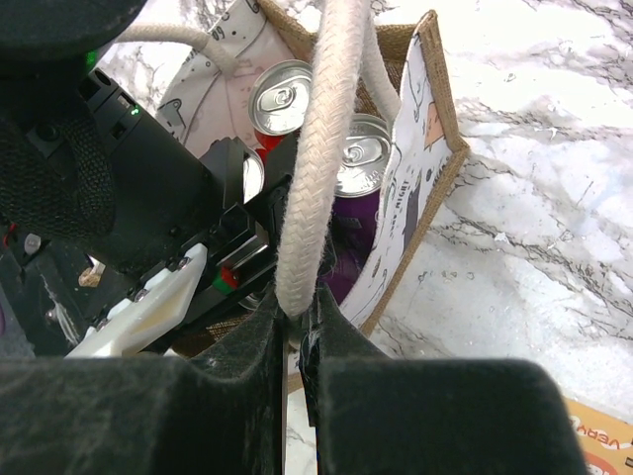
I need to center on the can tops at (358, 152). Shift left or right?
right
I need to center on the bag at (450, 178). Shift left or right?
right
